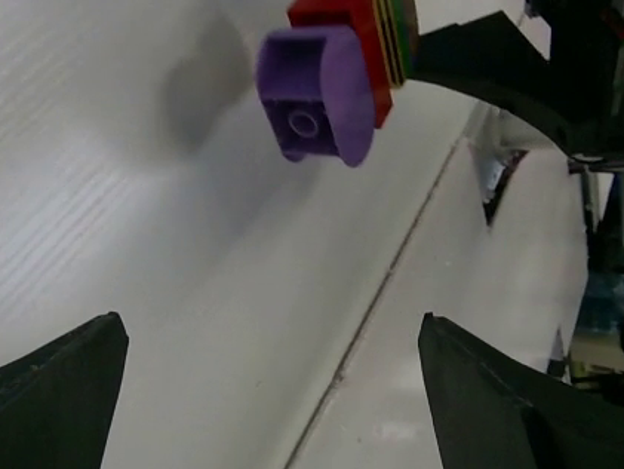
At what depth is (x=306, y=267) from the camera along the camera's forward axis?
361mm

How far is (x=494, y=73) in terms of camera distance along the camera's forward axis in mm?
290

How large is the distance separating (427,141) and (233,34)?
9.65 inches

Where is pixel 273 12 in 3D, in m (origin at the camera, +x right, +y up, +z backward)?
(-0.021, 0.121, -0.322)

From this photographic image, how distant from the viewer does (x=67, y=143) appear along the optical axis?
0.731 ft

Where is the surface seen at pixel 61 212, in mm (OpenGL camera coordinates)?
(-97, 8, -222)

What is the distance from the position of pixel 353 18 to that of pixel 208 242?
125 mm

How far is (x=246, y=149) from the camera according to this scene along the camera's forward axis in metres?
0.310

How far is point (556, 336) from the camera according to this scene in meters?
0.969

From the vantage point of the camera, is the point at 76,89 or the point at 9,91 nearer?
the point at 9,91

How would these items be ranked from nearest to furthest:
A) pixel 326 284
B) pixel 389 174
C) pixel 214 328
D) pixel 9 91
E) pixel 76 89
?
1. pixel 9 91
2. pixel 76 89
3. pixel 214 328
4. pixel 326 284
5. pixel 389 174

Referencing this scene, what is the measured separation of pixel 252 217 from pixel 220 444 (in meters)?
0.123

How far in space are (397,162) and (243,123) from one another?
181 mm

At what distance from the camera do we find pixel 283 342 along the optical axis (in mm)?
346

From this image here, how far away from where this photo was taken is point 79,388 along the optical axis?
0.119 meters

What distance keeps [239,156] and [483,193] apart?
15.01 inches

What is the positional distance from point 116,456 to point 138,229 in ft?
0.328

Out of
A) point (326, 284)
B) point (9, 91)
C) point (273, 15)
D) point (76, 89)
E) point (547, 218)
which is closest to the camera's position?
point (9, 91)

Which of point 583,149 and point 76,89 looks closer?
point 76,89

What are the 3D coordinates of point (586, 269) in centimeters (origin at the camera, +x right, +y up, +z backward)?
(53.9, -6.9, -114.9)

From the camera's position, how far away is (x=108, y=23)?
23.6 cm

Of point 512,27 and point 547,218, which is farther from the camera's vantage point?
point 547,218

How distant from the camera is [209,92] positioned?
28.5 cm
